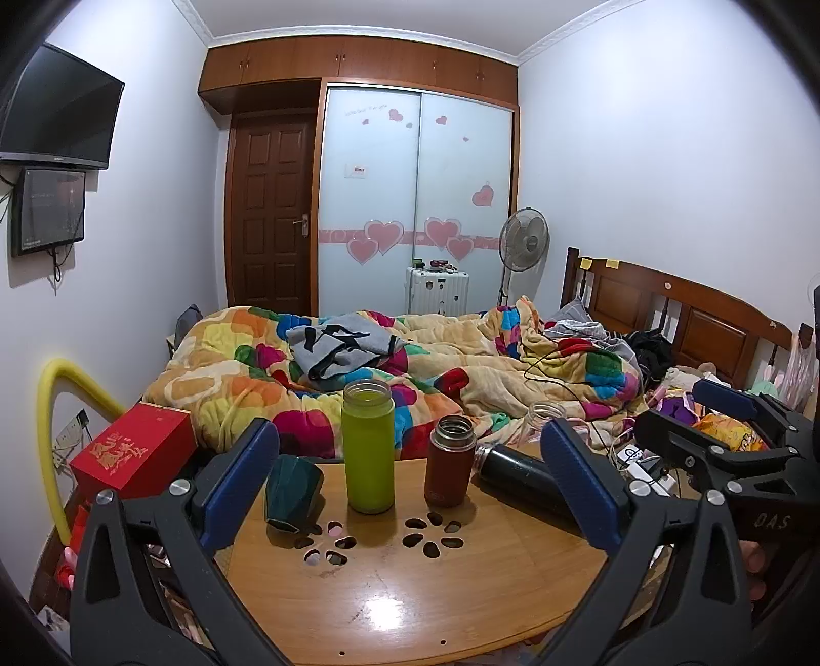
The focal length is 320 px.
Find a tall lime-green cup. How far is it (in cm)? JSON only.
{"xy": [368, 408], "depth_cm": 33.3}
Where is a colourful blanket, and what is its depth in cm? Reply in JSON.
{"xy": [234, 371], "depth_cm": 71.9}
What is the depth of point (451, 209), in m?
2.265
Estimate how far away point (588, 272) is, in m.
1.579
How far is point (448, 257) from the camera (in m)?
2.377
